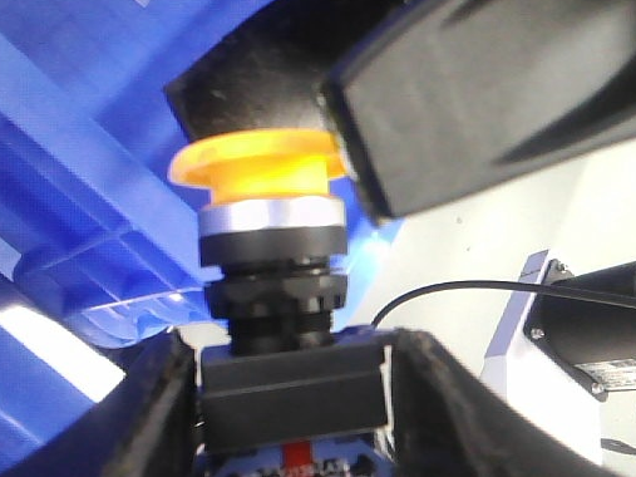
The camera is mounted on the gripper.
Comparing the spot at column 368, row 89 and the spot at column 418, row 391, the smaller distance from the camera belongs to the spot at column 368, row 89.
Looking through the camera, the spot at column 408, row 123 is about 3 inches away.
In this photo, of the spot at column 428, row 139 and the spot at column 361, row 334, the more distant one is the spot at column 361, row 334.
The distance between the lens and the spot at column 349, row 468 is 4 inches.
A straight line from the spot at column 361, row 334 to the spot at column 368, row 89 would be 2 inches long.
